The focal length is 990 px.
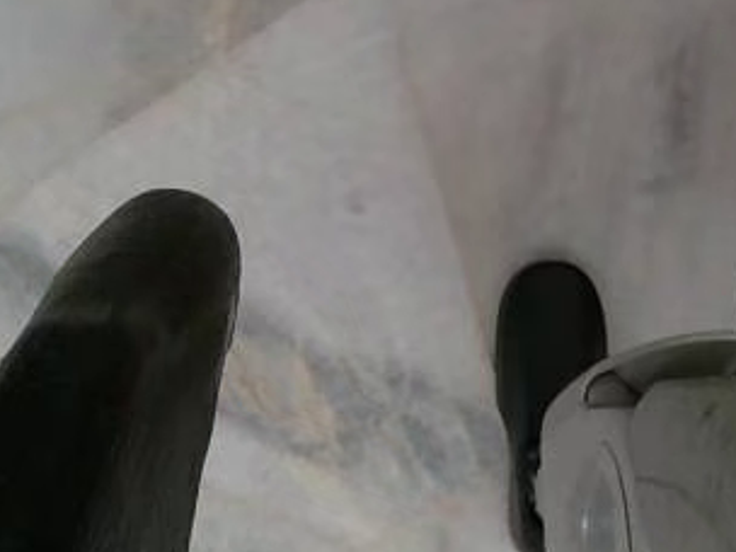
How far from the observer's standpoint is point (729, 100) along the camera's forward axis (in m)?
0.613

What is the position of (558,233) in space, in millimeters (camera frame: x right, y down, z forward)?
(123, -28, 629)

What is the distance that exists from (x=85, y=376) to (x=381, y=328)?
22.59 inches

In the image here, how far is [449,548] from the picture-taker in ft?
2.116

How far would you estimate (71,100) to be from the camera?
0.657 meters

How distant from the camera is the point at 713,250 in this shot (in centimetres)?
62.0

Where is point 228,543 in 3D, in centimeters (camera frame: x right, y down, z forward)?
(-9.1, 17.5, 66.0)

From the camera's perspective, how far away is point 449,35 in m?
0.628

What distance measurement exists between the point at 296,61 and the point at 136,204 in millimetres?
553

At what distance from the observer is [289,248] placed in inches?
25.45

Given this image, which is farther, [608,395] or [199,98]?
[199,98]

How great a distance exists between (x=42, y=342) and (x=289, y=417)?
58.5 centimetres

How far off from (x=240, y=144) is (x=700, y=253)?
30.8 centimetres

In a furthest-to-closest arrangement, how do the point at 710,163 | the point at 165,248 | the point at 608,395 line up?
the point at 710,163, the point at 608,395, the point at 165,248

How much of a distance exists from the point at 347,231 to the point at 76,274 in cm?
55.6

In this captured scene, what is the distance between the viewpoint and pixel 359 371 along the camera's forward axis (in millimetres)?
646

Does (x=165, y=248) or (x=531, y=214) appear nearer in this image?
(x=165, y=248)

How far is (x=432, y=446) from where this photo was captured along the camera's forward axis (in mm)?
643

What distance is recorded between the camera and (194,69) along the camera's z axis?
647mm

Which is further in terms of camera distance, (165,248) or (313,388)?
(313,388)

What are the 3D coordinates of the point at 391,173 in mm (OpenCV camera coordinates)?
(15, -68, 637)

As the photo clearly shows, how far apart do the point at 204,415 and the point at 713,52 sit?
58.8 cm

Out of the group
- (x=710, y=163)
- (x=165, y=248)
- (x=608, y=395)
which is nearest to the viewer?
(x=165, y=248)
